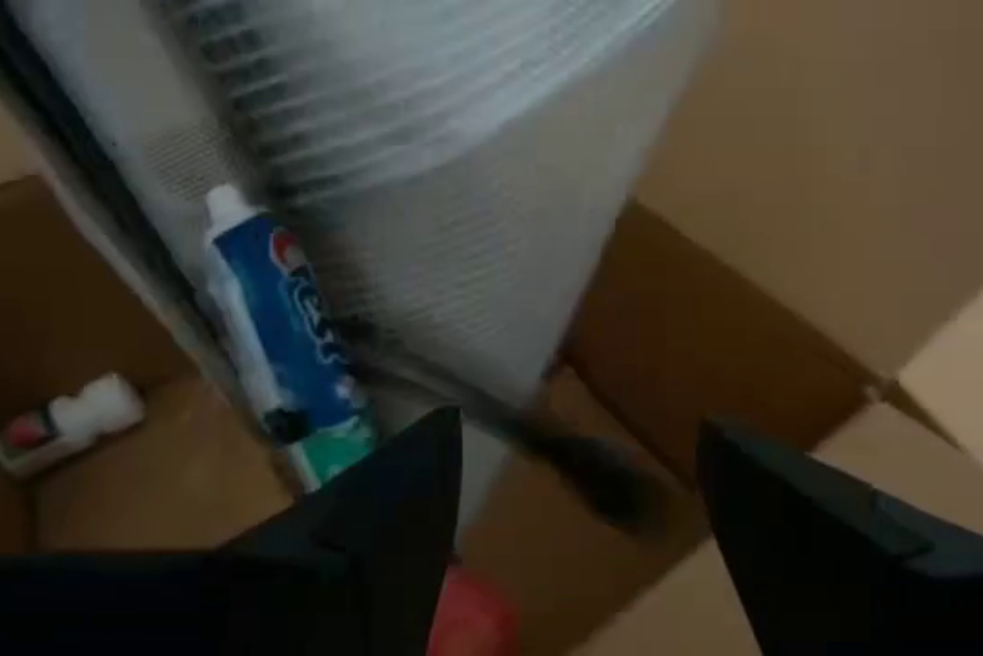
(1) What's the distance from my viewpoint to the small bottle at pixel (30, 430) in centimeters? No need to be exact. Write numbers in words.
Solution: thirty-six centimetres
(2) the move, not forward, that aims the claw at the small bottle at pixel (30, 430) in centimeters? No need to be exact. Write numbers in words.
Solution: thirty-one centimetres to the left / thirteen centimetres down
